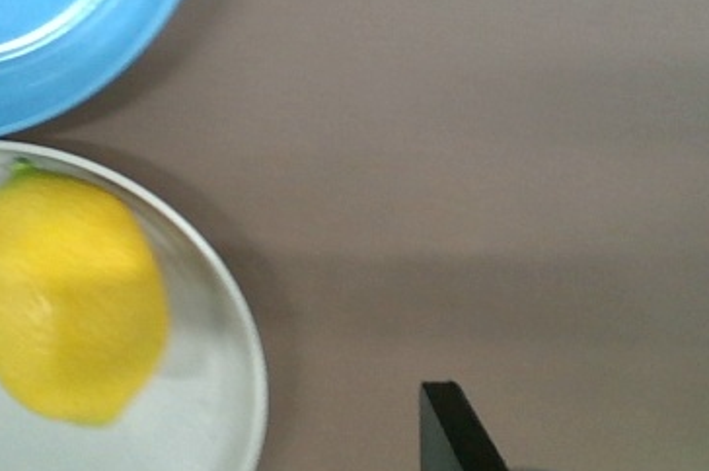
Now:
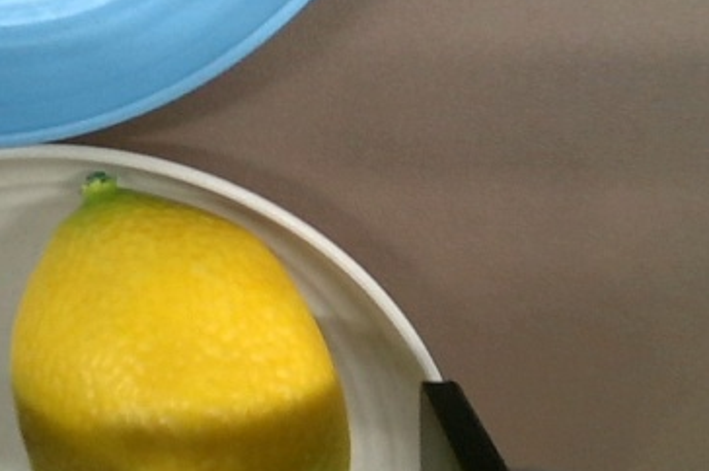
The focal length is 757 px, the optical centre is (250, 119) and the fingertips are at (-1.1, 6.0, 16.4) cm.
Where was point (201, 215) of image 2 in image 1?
[81, 183]
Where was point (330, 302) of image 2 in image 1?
[166, 238]
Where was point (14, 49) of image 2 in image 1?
out of view
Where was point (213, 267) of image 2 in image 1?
[76, 213]
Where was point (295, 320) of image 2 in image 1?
[127, 246]
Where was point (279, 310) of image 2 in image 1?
[117, 239]
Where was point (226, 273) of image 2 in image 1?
[84, 216]
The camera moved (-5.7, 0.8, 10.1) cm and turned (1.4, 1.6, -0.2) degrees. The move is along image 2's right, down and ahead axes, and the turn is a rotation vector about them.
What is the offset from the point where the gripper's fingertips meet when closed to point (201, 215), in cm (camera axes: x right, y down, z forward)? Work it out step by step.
Match in image 1: (81, 183)
Lens distortion: small
Without the rotation = (81, 183) rotated by (-1.4, -1.6, 0.2) degrees = (58, 202)
Disparity in x = 58 - 201 = -143 px
Pixels from centre = 58 - 250 = -192 px
Depth = (focal length * move right - pixels from centre * move ahead) / disparity = (757 * (-5.7) - (-192) * 10.1) / (-143) = (-4314.9 - (-1939.2)) / (-143) = -2375.7 / (-143) = 16.6 cm
Right of the camera = (x - centre x) * depth / focal length = (201 - 250) * 16.6 / 757 = -1.1 cm
Down from the camera = (y - centre y) * depth / focal length = (215 - 119) * 16.6 / 757 = 2.1 cm
Offset = (right, down, depth) - fingertips = (-1.1, 2.1, 16.6) - (-1.1, 6.0, 16.4) = (0.0, -3.9, 0.2) cm
Between the fingers? no
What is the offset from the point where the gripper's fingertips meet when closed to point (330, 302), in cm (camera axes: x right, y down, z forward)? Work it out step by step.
Match in image 1: (166, 238)
Lens distortion: small
Without the rotation = (166, 238) rotated by (-1.4, -1.6, 0.2) degrees = (144, 257)
Disparity in x = 144 - 330 = -186 px
Pixels from centre = 144 - 250 = -106 px
Depth = (focal length * move right - pixels from centre * move ahead) / disparity = (757 * (-5.7) - (-106) * 10.1) / (-186) = (-4314.9 - (-1070.6)) / (-186) = -3244.3 / (-186) = 17.4 cm
Right of the camera = (x - centre x) * depth / focal length = (330 - 250) * 17.4 / 757 = 1.8 cm
Down from the camera = (y - centre y) * depth / focal length = (302 - 119) * 17.4 / 757 = 4.2 cm
Offset = (right, down, depth) - fingertips = (1.8, 4.2, 17.4) - (-1.1, 6.0, 16.4) = (2.9, -1.8, 1.0) cm
Between the fingers? maybe
